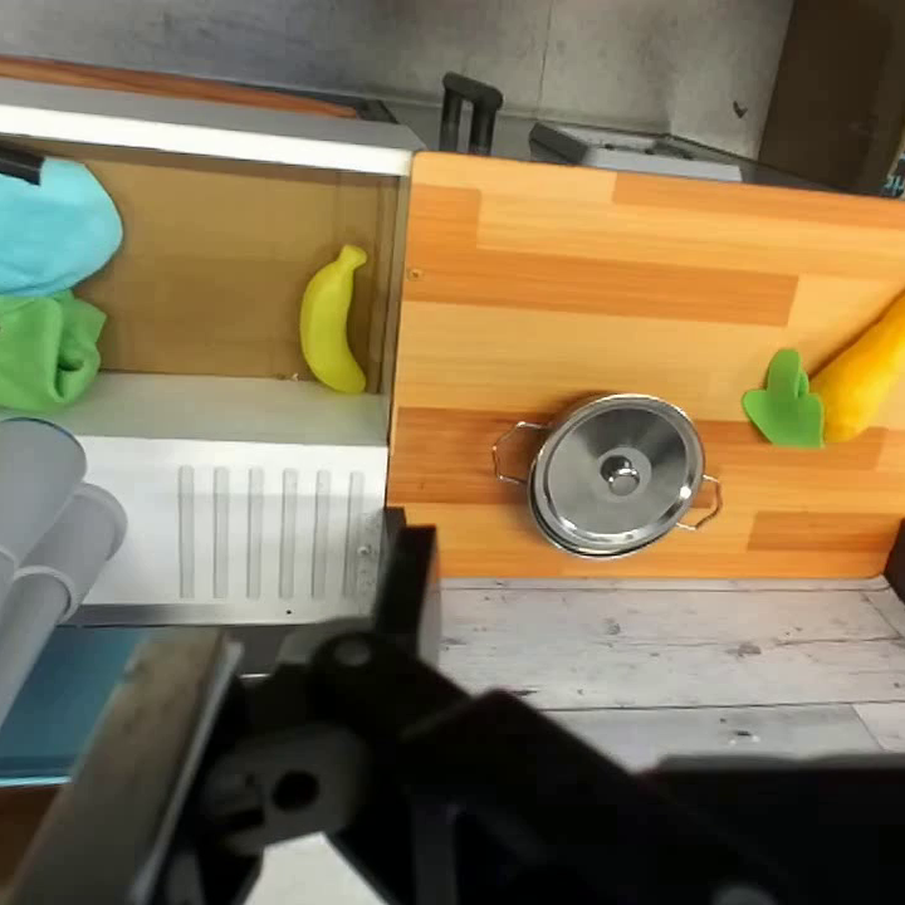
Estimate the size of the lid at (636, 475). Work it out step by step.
Physical span ≈ 10.3 cm
Edges: (532, 475), (700, 475)
Span in pixels = 700 - 532 = 168 px
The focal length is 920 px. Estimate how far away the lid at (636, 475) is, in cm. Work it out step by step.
Distance = focal length * physical span / span in pixels = 920 * 10.3 / 168 = 56.4 cm
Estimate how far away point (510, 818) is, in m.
0.081
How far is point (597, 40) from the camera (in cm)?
102.0
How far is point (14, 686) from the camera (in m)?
0.342
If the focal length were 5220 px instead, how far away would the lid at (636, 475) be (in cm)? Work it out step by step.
Distance = focal length * physical span / span in pixels = 5220 * 10.3 / 168 = 320.0 cm
